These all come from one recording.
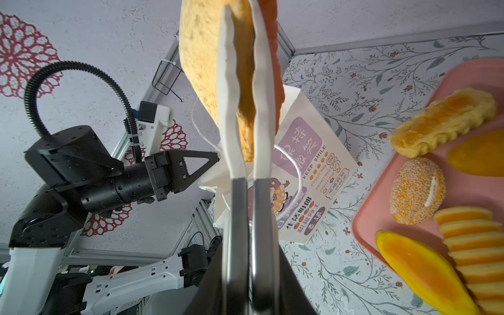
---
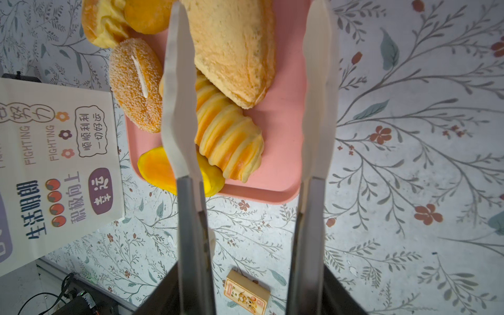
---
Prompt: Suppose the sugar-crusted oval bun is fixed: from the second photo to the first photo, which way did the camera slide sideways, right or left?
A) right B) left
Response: B)

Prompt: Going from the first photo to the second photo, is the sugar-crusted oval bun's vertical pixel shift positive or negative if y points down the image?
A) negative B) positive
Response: A)

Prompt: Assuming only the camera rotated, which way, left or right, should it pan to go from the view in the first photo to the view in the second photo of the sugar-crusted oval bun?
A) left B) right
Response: B)

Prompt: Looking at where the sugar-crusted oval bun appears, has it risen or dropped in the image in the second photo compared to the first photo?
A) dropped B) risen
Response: B)

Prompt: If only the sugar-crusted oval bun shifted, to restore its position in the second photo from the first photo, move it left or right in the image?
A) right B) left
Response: B)

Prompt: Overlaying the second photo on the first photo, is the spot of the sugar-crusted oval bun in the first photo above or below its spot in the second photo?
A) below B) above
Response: A)

